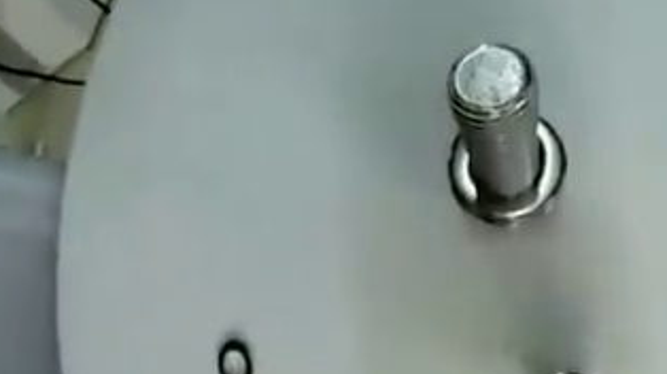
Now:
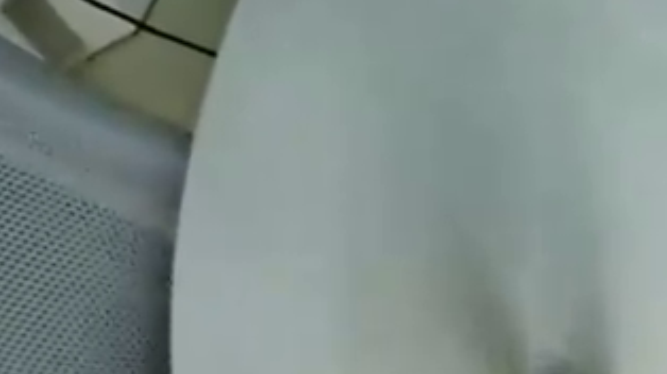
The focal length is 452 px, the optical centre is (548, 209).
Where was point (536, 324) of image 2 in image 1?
[212, 293]
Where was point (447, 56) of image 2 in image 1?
[191, 81]
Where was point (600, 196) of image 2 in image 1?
[257, 186]
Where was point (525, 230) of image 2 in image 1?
[211, 219]
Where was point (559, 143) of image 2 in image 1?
[240, 144]
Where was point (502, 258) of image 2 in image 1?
[197, 242]
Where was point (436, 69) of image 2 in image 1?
[183, 94]
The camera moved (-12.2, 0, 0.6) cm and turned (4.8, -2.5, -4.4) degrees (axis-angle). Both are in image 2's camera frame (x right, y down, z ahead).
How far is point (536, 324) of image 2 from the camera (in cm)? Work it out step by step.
Same point in image 1: (212, 293)
Lens distortion: too large to triangulate
Estimated depth ≈ 13.3 cm
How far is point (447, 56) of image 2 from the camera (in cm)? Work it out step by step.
Same point in image 1: (191, 81)
Lens distortion: too large to triangulate
Estimated depth ≈ 16.8 cm
